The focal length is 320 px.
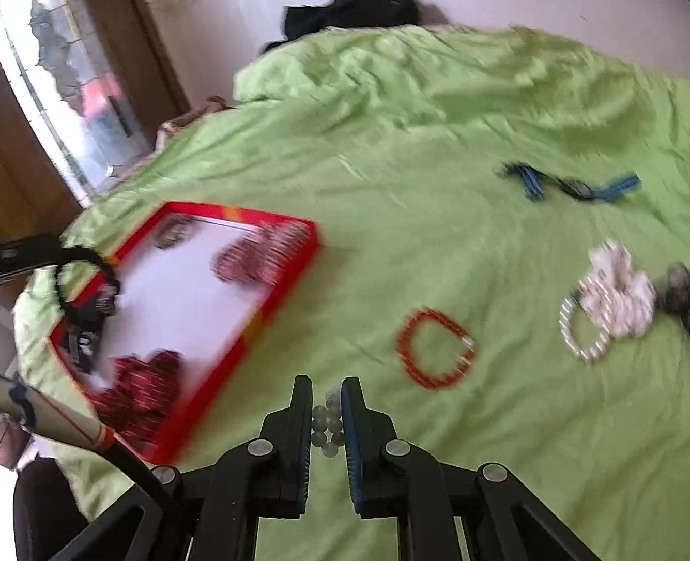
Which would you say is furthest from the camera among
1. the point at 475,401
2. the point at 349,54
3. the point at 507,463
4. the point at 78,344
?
the point at 349,54

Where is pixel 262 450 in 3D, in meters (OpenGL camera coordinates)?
(-0.020, -0.042, -0.069)

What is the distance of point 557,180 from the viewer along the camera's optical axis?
34.3 centimetres

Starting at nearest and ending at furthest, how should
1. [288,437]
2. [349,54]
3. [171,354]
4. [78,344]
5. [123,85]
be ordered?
[288,437], [171,354], [78,344], [349,54], [123,85]

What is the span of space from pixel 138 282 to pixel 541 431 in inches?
17.00

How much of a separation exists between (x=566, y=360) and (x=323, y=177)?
1.179 feet

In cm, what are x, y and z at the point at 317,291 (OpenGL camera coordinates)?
(-2.5, -1.0, -28.5)

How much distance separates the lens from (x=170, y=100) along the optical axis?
3.203 ft

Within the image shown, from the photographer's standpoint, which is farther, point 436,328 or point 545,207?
point 545,207

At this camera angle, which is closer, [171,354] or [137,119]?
[171,354]

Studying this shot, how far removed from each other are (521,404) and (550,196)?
274mm

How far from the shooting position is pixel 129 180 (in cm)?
57.3

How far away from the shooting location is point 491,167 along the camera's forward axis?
37.5 centimetres

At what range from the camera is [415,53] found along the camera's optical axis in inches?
17.55

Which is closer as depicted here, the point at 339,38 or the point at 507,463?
the point at 507,463

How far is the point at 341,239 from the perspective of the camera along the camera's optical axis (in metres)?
0.33

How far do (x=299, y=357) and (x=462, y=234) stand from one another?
0.648 ft

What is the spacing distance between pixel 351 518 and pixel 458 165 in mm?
406

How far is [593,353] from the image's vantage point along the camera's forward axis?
0.640ft

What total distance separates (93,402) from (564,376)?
1.178 ft

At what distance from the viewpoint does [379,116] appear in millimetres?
512

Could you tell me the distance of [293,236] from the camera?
28.6 centimetres

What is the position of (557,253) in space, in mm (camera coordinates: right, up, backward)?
(217, 31, -269)
